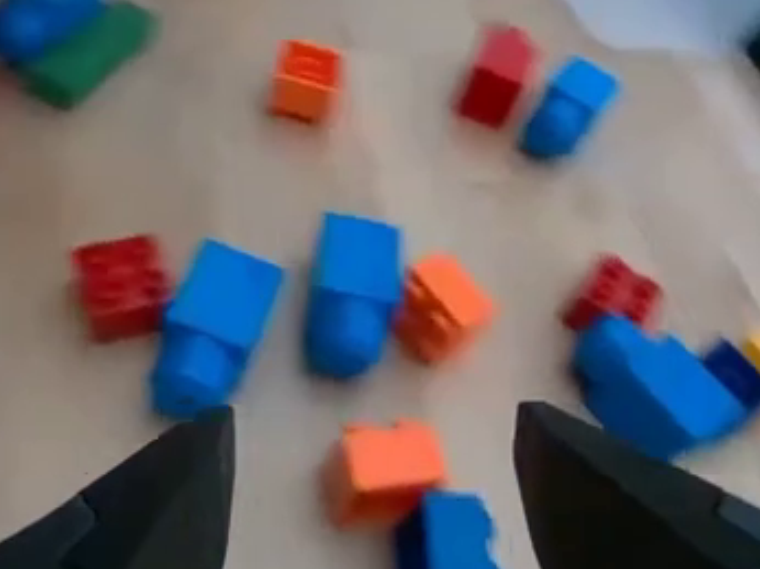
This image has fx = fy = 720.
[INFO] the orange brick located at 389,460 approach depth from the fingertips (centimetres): 9.6
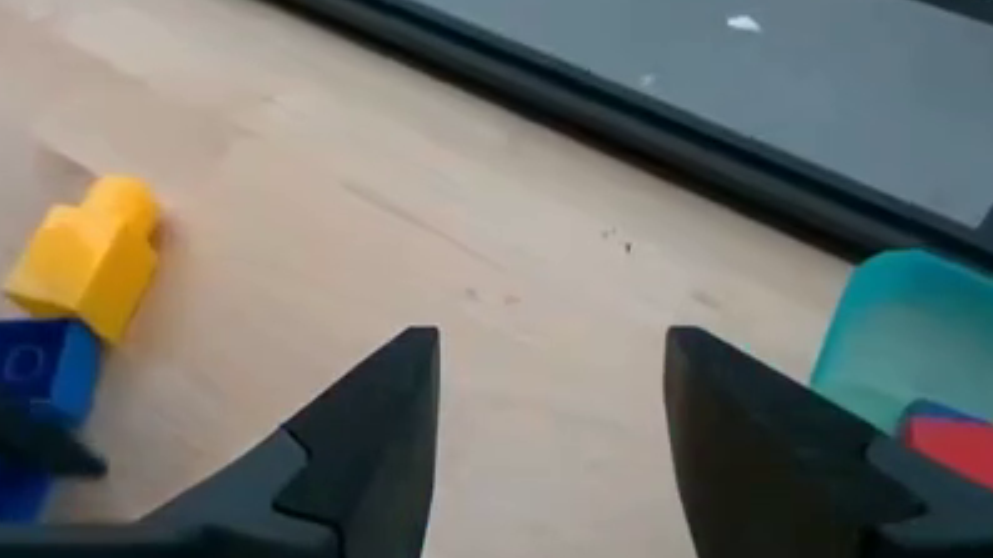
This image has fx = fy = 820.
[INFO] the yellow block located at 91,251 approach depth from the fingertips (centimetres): 16.4
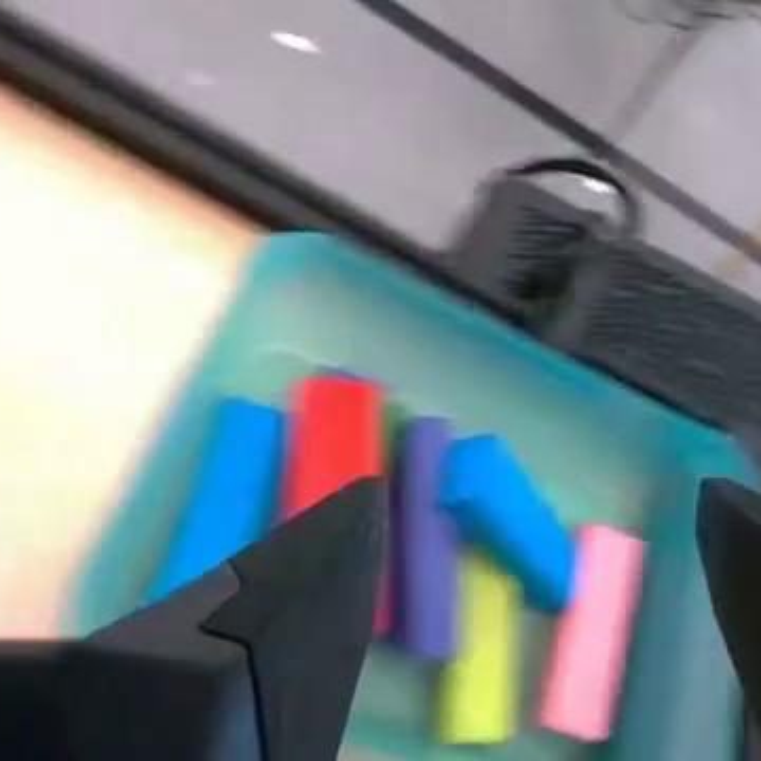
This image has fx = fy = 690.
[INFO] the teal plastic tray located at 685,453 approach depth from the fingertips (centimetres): 13.6
